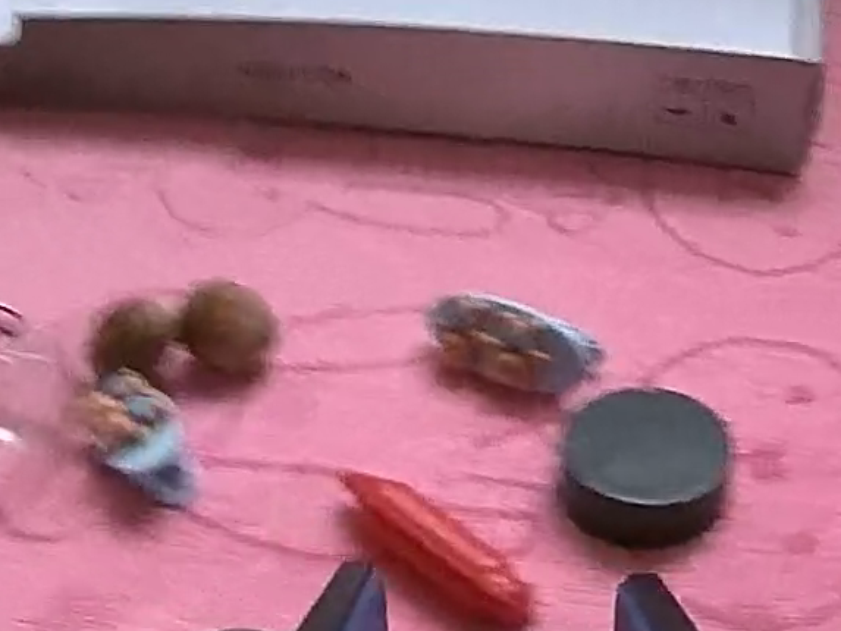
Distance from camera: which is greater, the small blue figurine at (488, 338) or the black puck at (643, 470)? the small blue figurine
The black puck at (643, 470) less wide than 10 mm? nope
